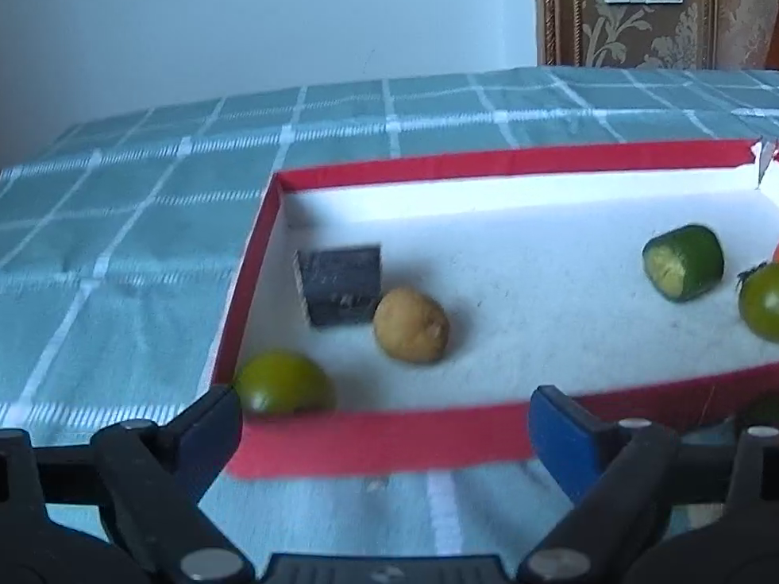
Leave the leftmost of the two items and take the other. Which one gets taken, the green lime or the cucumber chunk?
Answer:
The cucumber chunk
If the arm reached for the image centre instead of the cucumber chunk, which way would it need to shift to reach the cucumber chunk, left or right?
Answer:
Right
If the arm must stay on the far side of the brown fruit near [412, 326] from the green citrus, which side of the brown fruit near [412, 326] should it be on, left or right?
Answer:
Left
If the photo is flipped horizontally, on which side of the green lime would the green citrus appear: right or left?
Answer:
Left
